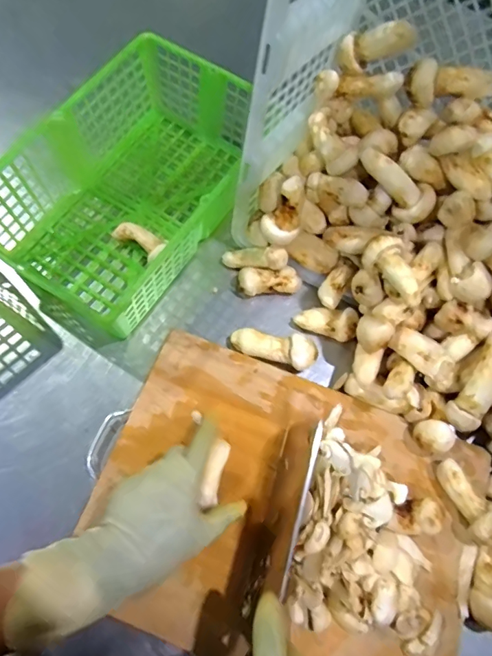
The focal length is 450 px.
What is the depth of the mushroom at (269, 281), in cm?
55.6
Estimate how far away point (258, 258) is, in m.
0.542
